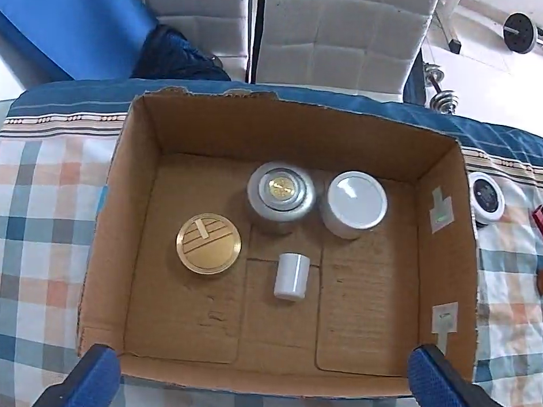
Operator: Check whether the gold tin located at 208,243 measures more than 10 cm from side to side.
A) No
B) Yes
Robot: A) No
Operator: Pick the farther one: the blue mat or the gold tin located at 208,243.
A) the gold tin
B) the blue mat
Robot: B) the blue mat
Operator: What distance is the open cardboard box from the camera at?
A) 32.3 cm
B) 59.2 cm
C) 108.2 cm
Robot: A) 32.3 cm
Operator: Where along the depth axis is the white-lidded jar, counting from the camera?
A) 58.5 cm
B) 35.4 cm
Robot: B) 35.4 cm
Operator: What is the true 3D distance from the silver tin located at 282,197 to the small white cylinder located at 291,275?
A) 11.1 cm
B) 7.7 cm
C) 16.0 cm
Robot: B) 7.7 cm
